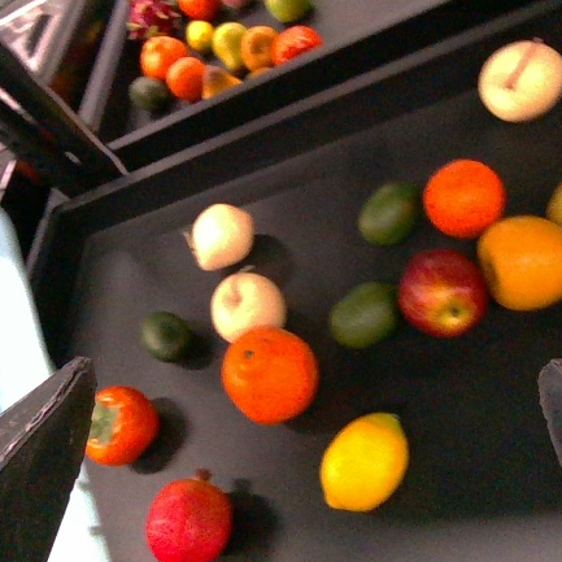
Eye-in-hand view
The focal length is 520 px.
### Looking at the frame, which way is the pomegranate from the red apple, up or down?
down

### Please determine whether the lemon exceeds 20 centimeters in straight-line distance from the gripper's fingertips. Reply YES or NO.
YES

### Tell me the move, in the camera's own directions (left/right, up/down, forward/back), that brings the lemon @ (364,461) to where the black shelf deck @ (480,489) is. Roughly is fine.
10 centimeters to the right, 2 centimeters down and 0 centimeters back

### Pretend the robot grabs the black shelf deck and brings it to the pomegranate. Does the gripper carry it left or right in the frame?
left

### Which way across the photo must the red apple be dragged so that it reaches the pomegranate? Answer right or left.
left

